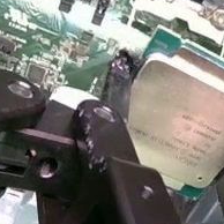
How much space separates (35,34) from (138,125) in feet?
0.58

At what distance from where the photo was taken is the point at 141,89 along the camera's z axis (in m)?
0.14

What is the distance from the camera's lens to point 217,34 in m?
0.29

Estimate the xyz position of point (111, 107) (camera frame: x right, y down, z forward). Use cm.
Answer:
(0.0, -0.1, 12.0)

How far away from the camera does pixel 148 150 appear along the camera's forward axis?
0.15 m

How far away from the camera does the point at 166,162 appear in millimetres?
153

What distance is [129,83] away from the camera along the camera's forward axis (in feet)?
0.45

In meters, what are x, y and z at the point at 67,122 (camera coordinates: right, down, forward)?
(-0.011, 0.003, 0.115)

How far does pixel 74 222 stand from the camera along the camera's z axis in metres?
0.10

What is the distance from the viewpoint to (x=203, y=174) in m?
0.15

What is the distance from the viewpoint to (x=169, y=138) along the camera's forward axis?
14.8 cm

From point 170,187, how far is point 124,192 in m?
0.08
